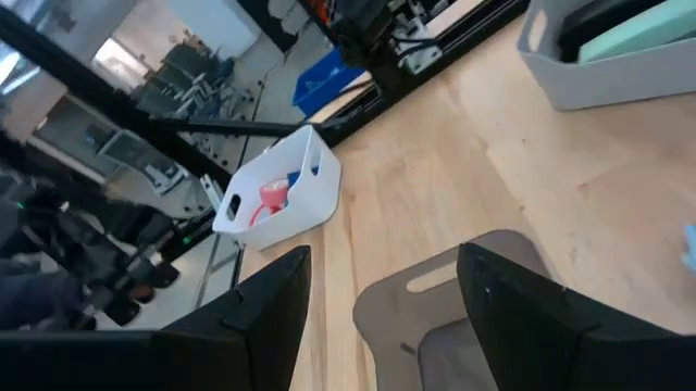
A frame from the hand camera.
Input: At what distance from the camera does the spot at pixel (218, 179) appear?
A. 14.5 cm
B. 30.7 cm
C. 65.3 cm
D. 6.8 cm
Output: C.
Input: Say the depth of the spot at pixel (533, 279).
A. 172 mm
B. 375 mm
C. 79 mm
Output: C.
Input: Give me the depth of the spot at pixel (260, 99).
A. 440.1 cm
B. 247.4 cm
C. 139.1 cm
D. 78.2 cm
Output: A.
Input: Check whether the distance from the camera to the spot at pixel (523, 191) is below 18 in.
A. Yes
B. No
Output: A.
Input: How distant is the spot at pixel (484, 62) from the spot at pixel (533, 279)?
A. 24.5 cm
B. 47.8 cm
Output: B.
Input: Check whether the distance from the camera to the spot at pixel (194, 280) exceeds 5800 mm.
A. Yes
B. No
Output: B.
